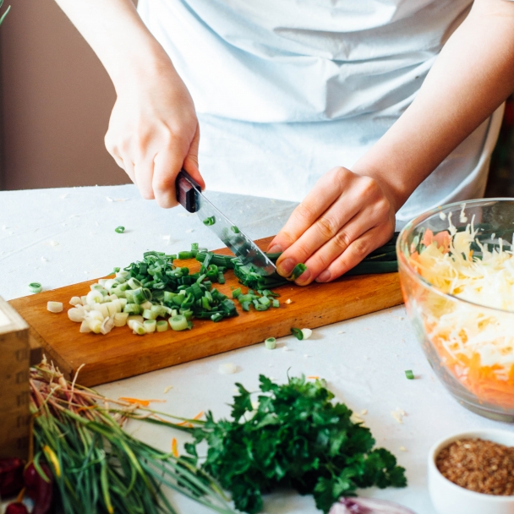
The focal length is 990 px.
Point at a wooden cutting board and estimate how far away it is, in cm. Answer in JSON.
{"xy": [205, 332], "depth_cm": 96.8}
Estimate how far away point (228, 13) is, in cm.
126.4
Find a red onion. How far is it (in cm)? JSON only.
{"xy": [368, 506], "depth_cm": 75.5}
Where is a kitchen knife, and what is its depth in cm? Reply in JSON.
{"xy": [221, 225], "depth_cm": 111.4}
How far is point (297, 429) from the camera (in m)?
0.773
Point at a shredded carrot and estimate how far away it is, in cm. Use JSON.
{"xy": [139, 401], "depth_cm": 89.5}
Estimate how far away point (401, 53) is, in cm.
125.4
